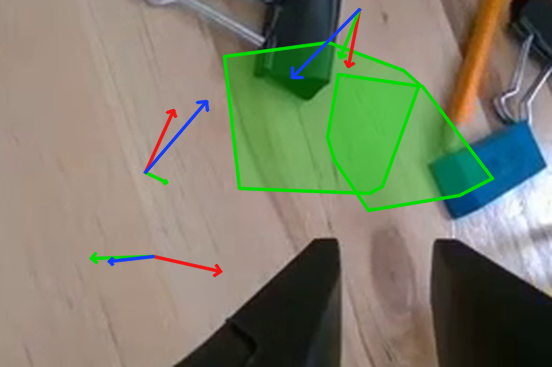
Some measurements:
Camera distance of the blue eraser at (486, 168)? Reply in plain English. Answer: The blue eraser at (486, 168) sits 22.2 centimetres from the camera.
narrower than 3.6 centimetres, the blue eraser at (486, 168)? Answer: Yes.
